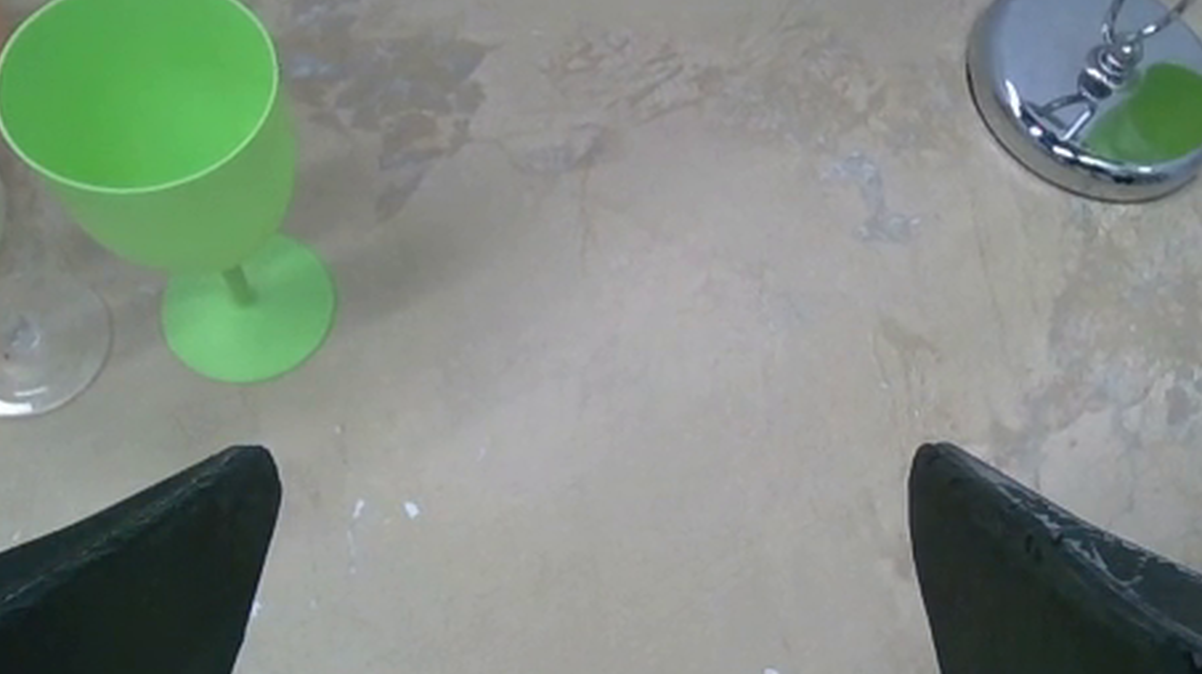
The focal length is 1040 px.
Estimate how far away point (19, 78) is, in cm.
31.8
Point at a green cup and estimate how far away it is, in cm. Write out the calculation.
Pixel: (136, 88)
Edges: (102, 240), (283, 97)
Size in the image = √((283 − 102)² + (240 − 97)²) = 231 px
Physical size ≈ 7.3 cm
Distance from the camera = focal length × physical size ÷ size in the image = 1040 × 7.3 ÷ 231 = 32.9 cm
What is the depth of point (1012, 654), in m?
0.11
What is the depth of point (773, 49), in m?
0.57
